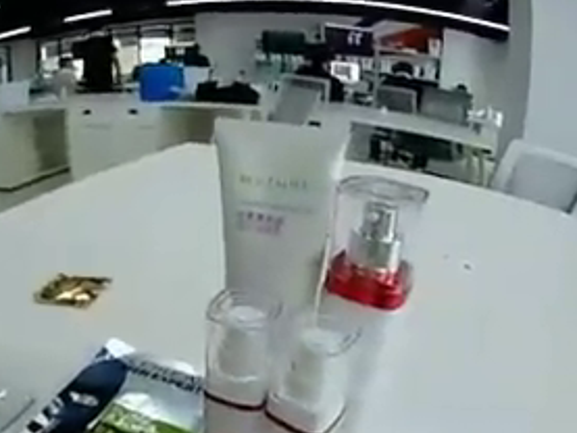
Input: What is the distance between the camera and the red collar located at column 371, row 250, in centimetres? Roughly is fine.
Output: About 19 centimetres.
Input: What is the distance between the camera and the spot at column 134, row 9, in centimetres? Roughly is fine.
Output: About 539 centimetres.
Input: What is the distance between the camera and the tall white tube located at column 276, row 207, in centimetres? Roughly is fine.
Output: About 21 centimetres.
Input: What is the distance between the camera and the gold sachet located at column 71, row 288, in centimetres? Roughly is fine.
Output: About 41 centimetres.
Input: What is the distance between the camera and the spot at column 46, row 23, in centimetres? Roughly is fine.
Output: About 490 centimetres.
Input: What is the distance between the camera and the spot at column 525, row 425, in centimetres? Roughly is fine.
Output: About 28 centimetres.
